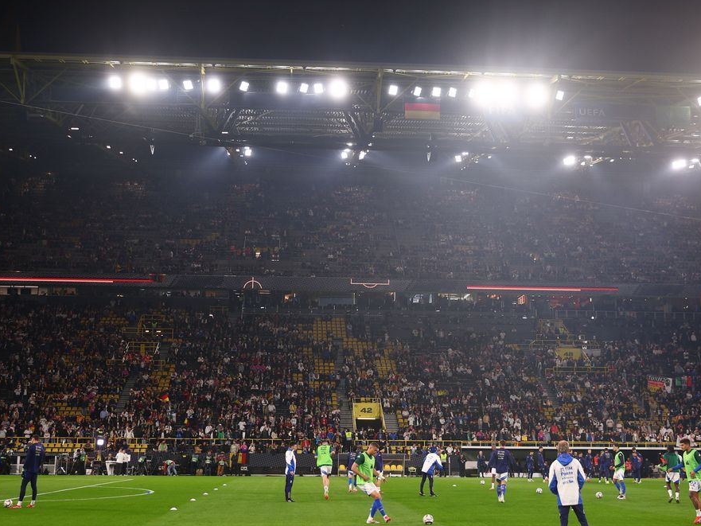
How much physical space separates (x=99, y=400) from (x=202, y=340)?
26.2 ft

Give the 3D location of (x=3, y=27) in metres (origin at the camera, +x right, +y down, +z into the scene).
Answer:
(-13.87, -9.43, 31.11)

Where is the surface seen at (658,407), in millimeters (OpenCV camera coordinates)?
(19101, 8935, 46480)

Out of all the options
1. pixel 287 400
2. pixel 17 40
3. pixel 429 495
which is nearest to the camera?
pixel 429 495

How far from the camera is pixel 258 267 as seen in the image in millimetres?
52262

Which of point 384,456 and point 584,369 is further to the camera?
point 584,369

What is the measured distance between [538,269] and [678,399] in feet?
42.8

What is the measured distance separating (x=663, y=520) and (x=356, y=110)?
66.9 ft

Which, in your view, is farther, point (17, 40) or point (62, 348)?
point (62, 348)

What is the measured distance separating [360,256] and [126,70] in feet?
87.3

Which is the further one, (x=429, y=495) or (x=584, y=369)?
(x=584, y=369)

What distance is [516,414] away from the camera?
147 feet

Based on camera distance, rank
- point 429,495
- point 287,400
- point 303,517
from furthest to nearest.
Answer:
1. point 287,400
2. point 429,495
3. point 303,517

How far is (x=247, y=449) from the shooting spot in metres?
39.6

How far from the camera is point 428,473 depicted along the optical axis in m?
25.7

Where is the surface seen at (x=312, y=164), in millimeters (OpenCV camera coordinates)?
(-2969, -7723, 59764)

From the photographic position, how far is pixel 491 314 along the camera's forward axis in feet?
179

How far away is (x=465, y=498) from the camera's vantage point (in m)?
24.9

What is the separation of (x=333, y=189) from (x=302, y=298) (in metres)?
10.3

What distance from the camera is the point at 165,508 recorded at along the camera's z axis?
20.3 meters

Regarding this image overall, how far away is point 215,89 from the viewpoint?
3136 centimetres

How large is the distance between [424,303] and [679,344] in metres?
18.1

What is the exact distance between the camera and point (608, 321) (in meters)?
54.6
